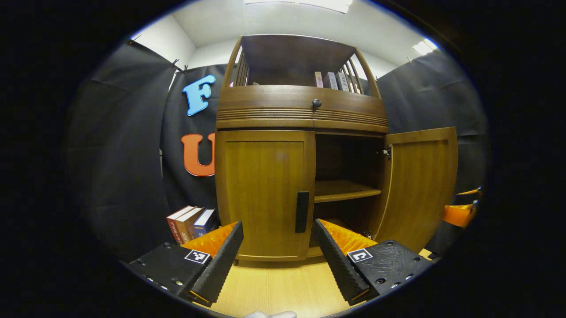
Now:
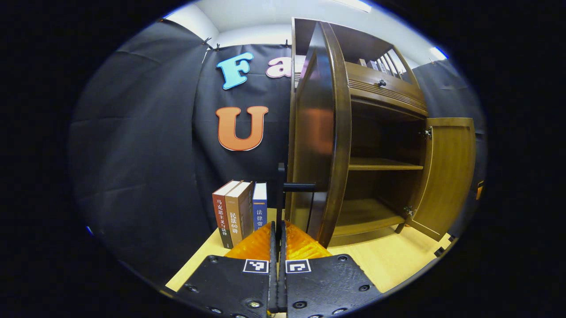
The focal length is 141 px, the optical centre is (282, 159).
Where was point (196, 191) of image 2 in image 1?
[169, 211]
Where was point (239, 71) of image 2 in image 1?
[202, 96]
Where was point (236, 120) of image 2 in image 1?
[199, 147]
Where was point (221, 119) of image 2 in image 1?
[185, 146]
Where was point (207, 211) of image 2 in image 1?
hidden
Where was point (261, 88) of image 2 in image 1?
hidden
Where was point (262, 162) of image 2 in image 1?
hidden
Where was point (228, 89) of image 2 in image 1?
[192, 116]
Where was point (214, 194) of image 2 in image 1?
[168, 218]
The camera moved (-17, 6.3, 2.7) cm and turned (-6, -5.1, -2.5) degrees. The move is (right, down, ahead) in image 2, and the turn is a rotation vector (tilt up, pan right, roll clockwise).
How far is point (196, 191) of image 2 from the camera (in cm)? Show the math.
Match in image 1: (169, 211)
Lens distortion: too large to triangulate
Estimated depth ≈ 68.0 cm
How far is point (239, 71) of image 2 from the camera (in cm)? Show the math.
Match in image 1: (202, 96)
Lens distortion: too large to triangulate
Estimated depth ≈ 70.1 cm
